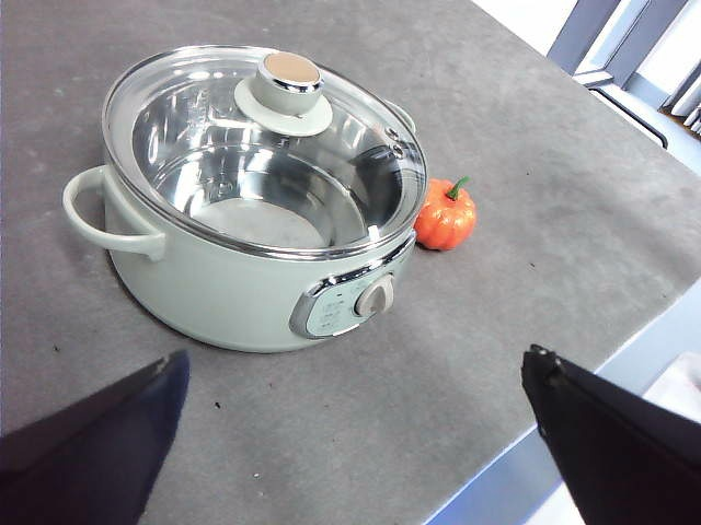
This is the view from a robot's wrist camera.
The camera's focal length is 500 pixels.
The pot @ (219,273) lies, in relation to the pumpkin, on the left side of it in the image.
Against the pot @ (219,273), in depth from the camera, the pumpkin is farther.
